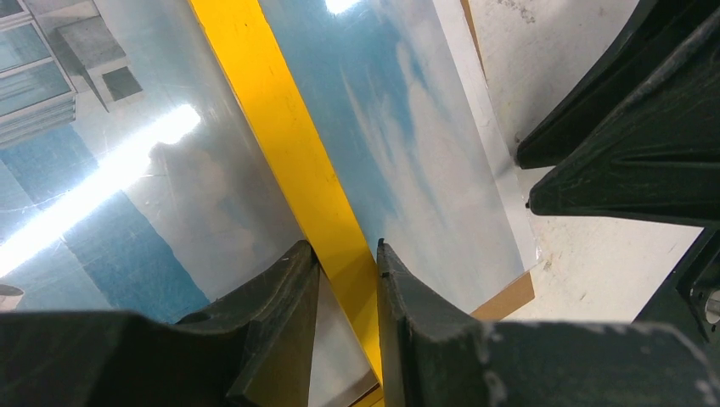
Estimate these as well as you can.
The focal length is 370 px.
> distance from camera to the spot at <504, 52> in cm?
about 19.2 centimetres
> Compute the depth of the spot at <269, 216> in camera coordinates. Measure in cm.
about 15.2 centimetres
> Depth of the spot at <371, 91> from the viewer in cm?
about 16.3 centimetres
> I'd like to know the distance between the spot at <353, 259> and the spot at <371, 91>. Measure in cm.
about 7.4 centimetres
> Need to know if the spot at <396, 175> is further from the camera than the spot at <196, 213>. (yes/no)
yes
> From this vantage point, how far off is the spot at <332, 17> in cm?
about 15.3 centimetres
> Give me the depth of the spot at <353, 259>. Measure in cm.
about 14.5 centimetres
